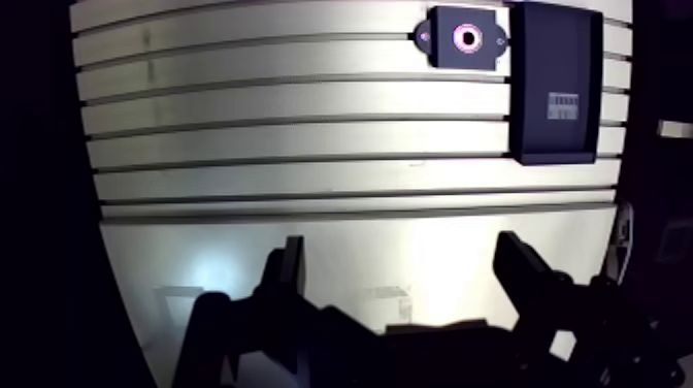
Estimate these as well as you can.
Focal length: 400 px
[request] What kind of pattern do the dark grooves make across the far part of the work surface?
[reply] Parallel stripes
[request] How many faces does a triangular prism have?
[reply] Five faces
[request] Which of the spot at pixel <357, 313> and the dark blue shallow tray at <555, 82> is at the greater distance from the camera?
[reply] The spot at pixel <357, 313>.
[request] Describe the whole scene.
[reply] A pale work surface stands out against very dark surroundings, with a dark shallow tray and a small dark block near its far edge. Black gripper parts reach in from the bottom of the view. Light glares off the surface in places.
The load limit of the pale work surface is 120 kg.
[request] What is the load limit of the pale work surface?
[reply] The load limit of the pale work surface is 120 kg.
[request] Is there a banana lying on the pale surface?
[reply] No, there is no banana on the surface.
